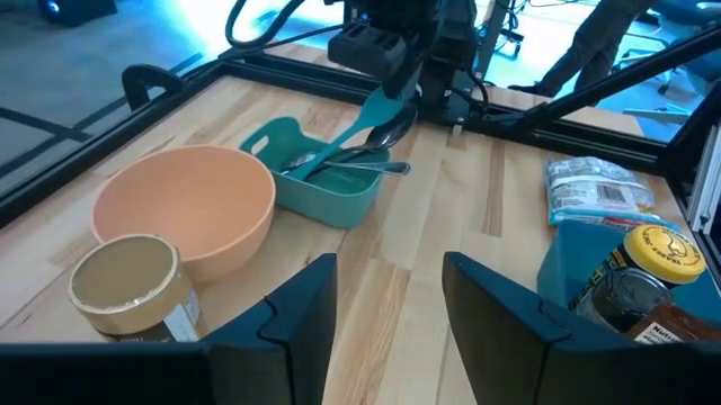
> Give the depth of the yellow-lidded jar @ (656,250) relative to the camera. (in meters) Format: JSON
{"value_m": 0.263}
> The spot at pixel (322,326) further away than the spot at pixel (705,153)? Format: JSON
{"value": false}
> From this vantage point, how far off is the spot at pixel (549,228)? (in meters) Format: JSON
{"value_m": 0.431}
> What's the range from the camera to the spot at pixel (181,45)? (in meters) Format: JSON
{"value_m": 2.727}
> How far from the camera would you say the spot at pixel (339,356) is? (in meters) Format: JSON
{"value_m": 0.303}
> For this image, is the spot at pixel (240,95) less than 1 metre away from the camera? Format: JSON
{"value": true}
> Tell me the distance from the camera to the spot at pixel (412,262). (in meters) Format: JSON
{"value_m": 0.380}
